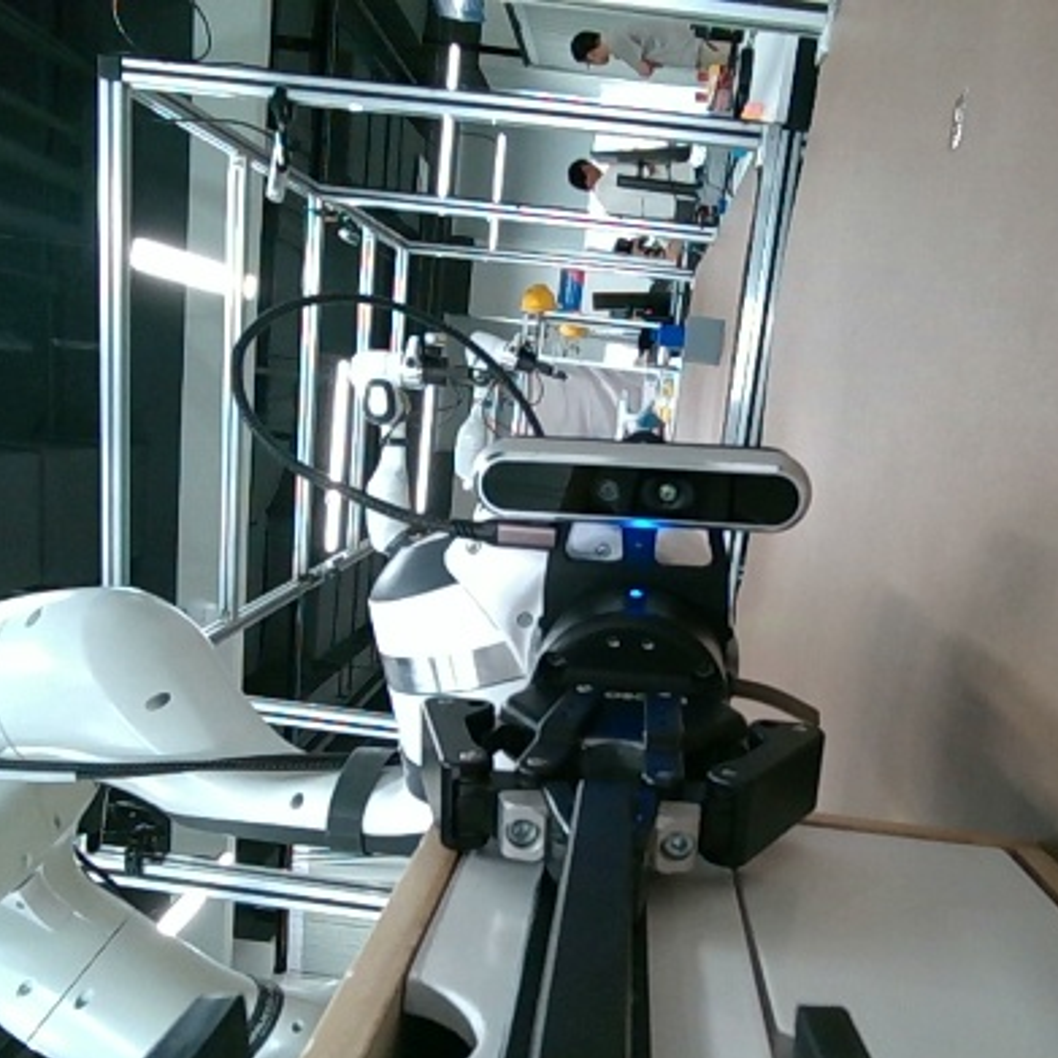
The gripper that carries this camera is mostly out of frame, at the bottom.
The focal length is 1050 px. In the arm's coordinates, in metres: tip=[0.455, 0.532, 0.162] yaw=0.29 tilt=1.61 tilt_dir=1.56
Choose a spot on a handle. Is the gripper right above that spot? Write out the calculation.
Handle: at (596, 1005)
Going straight down, the gripper lands at: (534, 1036)
Offset right in the picture ≈ 0.006 m
Offset up in the picture ≈ -0.004 m
Picture right, in the arm's axes = (cos(yaw), sin(yaw)) = (cos(0.29), sin(0.29)) = (0.958, 0.286)
Picture up, in the arm's axes = (-sin(yaw), cos(yaw)) = (-0.286, 0.958)
Move = offset right × picture right + offset up × picture up = 0.006 × (0.958, 0.286) + (-0.004) × (-0.286, 0.958) = (0.007, -0.002) m
New position = tip + move = (0.455, 0.532) + (0.007, -0.002) = (0.462, 0.530) m
Distance to move = √(0.007² + (-0.002)²) = 0.007 m
Lined up (within 0.02 m)? 0.007 < 0.02, so yes
